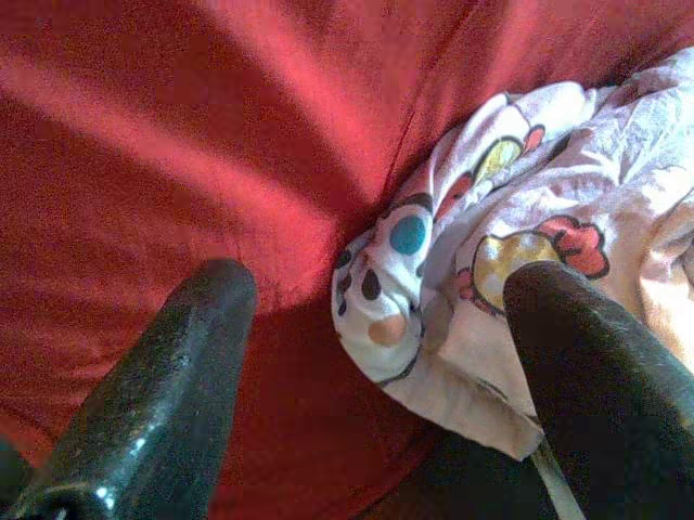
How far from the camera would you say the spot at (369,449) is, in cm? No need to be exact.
Estimated at 45 centimetres.
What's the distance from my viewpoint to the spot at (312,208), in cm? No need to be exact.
The depth is 23 centimetres.
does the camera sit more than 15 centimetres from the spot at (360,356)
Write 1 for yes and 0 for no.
1
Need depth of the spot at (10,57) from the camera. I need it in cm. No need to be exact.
Around 10 centimetres.
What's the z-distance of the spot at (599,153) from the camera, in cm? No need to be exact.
Around 32 centimetres.
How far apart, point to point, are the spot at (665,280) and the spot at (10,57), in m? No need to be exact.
approx 0.29 metres
